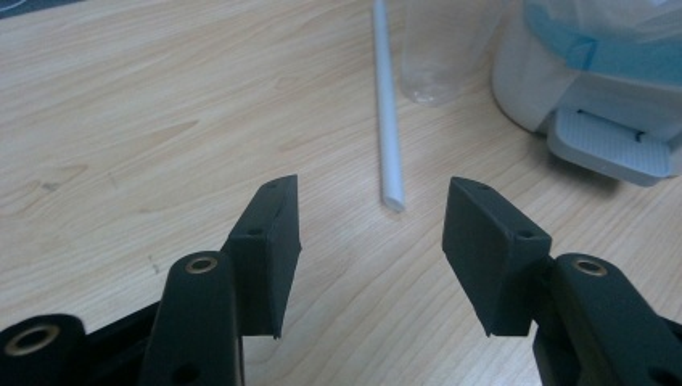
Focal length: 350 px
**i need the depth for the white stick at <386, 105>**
254 millimeters

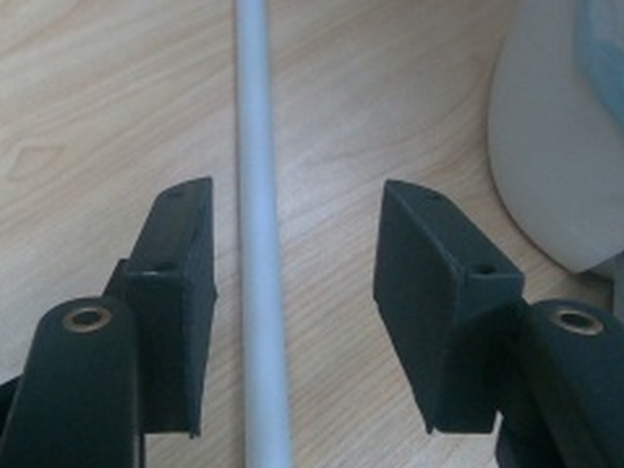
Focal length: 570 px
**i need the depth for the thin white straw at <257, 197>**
189 millimeters

